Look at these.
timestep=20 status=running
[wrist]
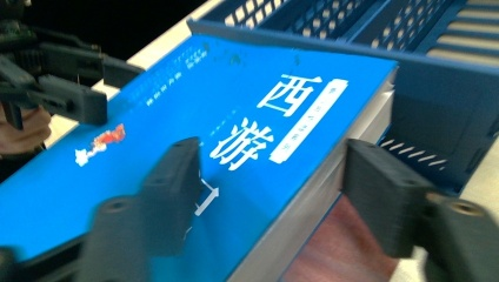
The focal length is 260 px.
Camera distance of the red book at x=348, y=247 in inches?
Approximately 4.1 inches
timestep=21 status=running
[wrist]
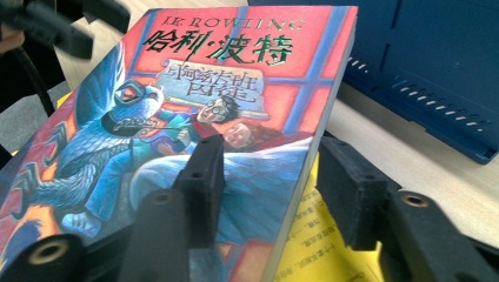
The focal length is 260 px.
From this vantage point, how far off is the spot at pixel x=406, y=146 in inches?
Approximately 7.0 inches
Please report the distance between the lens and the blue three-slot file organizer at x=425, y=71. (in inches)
Approximately 6.3 inches
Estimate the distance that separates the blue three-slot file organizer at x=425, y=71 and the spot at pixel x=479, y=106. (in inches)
Approximately 1.4 inches
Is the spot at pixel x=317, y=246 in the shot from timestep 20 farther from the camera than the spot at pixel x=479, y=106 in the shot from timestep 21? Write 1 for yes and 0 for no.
0
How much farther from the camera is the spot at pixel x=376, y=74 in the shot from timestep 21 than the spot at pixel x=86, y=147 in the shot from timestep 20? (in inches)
1.3 inches
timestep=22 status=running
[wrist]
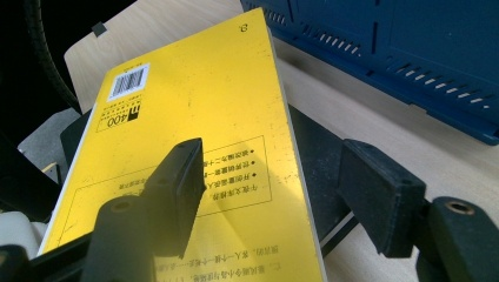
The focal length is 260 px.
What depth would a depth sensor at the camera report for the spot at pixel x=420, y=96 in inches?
Approximately 6.5 inches
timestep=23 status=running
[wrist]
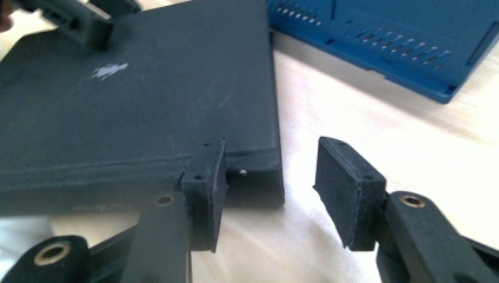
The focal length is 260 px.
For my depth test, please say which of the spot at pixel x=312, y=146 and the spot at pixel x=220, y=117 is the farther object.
The spot at pixel x=312, y=146
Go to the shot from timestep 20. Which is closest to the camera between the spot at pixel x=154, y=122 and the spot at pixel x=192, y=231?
The spot at pixel x=192, y=231
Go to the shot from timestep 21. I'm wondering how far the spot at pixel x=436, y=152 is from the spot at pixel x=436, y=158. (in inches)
Approximately 0.2 inches
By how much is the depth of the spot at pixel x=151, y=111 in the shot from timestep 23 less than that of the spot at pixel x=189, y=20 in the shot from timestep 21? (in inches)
2.3 inches
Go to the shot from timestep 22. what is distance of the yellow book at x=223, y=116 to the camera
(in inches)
Approximately 5.2 inches
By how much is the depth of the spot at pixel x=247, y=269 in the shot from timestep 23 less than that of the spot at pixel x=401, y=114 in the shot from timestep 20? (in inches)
1.2 inches
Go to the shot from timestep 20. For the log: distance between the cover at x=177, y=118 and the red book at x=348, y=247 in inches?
Approximately 4.4 inches
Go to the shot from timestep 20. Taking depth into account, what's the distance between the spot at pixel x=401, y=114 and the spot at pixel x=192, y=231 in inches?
Approximately 5.5 inches
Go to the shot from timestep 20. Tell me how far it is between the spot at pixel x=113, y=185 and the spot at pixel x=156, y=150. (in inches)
Approximately 1.1 inches
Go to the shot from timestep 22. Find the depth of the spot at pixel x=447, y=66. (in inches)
Approximately 5.5 inches
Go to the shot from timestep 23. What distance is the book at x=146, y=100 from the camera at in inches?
Approximately 5.2 inches
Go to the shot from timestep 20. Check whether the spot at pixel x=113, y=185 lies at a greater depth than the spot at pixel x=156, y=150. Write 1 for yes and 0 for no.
0
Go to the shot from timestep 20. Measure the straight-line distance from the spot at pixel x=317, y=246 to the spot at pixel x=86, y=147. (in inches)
Approximately 5.8 inches
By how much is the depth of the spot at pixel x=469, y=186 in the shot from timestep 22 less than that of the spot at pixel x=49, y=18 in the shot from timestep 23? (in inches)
1.0 inches
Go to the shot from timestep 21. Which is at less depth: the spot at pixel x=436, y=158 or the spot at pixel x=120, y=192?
The spot at pixel x=120, y=192
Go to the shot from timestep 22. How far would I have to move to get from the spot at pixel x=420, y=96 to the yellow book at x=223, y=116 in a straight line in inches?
Approximately 5.1 inches
